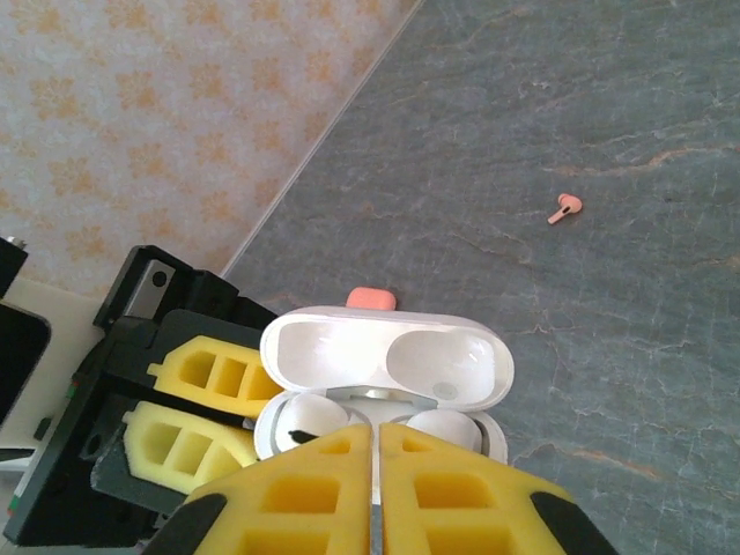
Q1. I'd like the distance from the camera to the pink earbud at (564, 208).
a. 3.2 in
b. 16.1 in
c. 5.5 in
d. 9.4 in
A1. b

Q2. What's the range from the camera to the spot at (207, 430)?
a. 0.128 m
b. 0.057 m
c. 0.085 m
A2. a

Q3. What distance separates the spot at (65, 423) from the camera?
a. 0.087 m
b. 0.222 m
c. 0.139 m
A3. c

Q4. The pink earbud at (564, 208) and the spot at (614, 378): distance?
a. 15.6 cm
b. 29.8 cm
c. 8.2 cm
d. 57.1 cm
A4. a

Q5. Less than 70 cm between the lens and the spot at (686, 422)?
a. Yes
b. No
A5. a

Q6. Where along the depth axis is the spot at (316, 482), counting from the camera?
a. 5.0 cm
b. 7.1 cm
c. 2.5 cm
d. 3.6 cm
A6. b

